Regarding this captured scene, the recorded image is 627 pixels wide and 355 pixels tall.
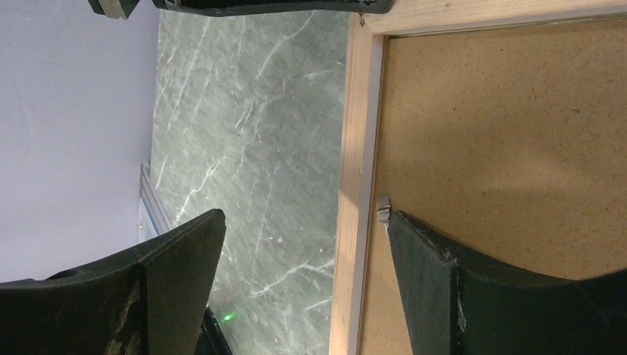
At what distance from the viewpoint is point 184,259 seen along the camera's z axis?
105mm

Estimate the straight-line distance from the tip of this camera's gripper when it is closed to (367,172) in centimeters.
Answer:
3.6

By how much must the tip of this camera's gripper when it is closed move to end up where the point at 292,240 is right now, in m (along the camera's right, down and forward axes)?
(-0.015, 0.030, 0.093)

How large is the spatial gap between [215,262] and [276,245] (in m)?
0.126

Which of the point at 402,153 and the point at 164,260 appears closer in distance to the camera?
the point at 164,260

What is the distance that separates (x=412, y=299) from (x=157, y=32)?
44.1 cm

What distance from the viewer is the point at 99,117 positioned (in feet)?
1.447

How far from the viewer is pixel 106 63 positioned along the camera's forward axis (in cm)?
39.9

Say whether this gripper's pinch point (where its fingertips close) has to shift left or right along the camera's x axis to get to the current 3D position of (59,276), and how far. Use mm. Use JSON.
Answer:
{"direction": "left", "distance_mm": 56}

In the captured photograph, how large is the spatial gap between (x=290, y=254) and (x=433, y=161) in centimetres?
14.8

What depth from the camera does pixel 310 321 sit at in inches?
9.47

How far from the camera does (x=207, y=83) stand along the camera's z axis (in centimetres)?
31.0

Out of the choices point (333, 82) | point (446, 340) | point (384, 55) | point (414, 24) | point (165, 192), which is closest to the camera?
point (446, 340)

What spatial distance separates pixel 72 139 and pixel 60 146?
0.059 ft

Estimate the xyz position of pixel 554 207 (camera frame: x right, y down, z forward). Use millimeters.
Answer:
(78, 10, 105)

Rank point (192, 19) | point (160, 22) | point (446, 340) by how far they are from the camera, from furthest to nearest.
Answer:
1. point (160, 22)
2. point (192, 19)
3. point (446, 340)

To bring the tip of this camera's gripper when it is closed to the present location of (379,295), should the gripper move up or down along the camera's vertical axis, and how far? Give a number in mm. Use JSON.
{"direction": "down", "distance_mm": 45}

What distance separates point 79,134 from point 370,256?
462 mm

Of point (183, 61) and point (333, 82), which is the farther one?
point (183, 61)

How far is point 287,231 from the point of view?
0.245m

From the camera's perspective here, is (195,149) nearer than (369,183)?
No

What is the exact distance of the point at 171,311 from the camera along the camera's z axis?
0.316ft

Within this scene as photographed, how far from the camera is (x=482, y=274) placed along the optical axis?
73mm

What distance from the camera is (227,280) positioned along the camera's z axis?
35.0 cm

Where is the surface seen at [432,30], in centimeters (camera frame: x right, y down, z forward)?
(4.4, -5.6, 12.3)

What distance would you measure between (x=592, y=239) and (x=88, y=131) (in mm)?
543

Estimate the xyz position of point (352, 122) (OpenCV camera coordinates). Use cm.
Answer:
(1.6, -2.6, 15.3)
